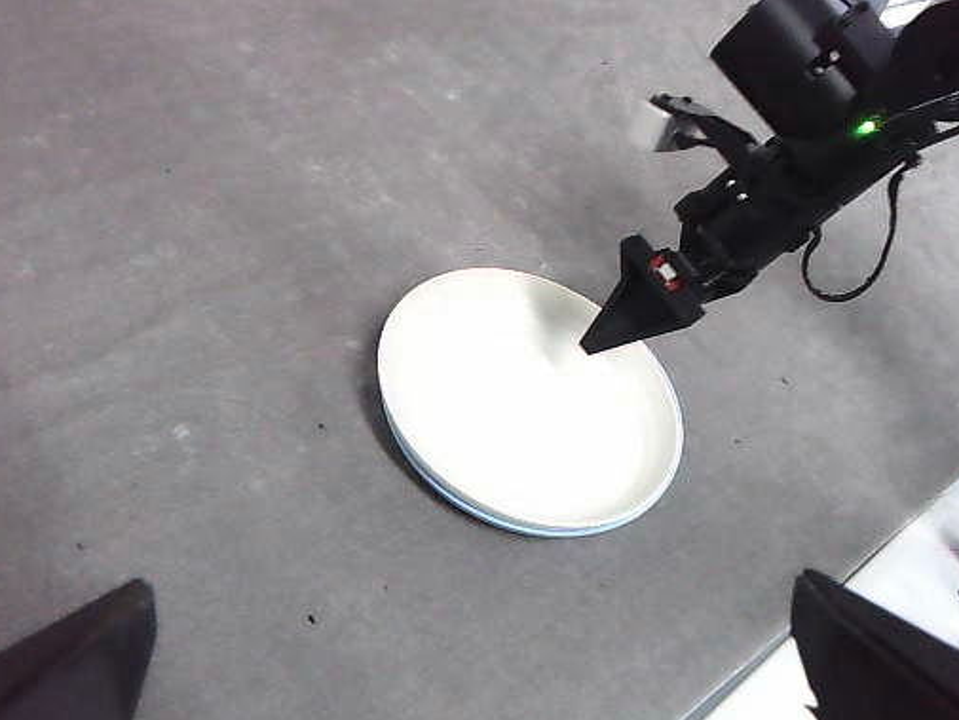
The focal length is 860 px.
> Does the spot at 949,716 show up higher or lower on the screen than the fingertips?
The spot at 949,716 is lower in the picture.
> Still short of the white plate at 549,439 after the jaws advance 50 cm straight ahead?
no
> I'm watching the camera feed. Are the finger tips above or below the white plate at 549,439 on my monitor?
The finger tips appear below the white plate at 549,439 in the shot.
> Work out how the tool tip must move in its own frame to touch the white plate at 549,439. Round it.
Go 4 cm right, 15 cm down and 40 cm forward.
